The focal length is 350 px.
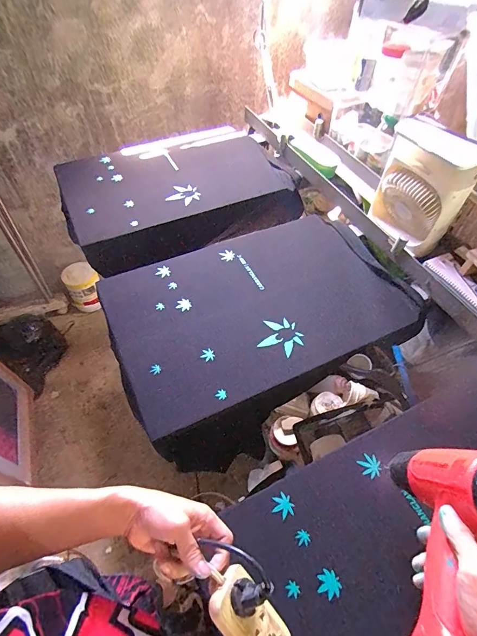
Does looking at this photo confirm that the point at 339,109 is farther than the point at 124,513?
Yes

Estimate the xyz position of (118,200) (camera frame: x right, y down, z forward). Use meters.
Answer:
(-0.356, -0.348, 1.051)

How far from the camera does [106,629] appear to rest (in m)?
0.372

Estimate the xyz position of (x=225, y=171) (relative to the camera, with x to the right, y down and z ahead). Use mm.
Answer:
(-41, -467, 1127)

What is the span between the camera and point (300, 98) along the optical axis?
1.345 m

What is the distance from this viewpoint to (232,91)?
69.89 inches

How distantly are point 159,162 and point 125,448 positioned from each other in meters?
1.086

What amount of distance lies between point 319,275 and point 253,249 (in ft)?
0.596

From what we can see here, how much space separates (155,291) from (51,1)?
1.407 m

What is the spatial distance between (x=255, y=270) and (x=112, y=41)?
1.318 m

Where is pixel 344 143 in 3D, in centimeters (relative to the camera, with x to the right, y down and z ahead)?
(36.1, -59.4, 121.0)

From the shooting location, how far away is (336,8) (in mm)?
1767

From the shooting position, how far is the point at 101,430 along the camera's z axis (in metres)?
1.531

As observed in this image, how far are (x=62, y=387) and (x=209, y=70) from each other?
1.664 meters

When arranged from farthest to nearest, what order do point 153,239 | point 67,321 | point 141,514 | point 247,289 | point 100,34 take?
point 67,321 > point 100,34 > point 153,239 > point 247,289 > point 141,514

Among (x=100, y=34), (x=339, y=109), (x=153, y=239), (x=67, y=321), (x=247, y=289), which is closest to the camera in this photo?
(x=247, y=289)

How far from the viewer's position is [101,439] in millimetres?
1489

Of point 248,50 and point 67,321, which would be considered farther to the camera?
point 67,321

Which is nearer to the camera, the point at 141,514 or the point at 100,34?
the point at 141,514

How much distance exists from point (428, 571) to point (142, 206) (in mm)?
1016

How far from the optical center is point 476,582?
0.287 metres

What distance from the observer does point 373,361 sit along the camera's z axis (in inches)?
53.22

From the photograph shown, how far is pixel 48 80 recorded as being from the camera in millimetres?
1294
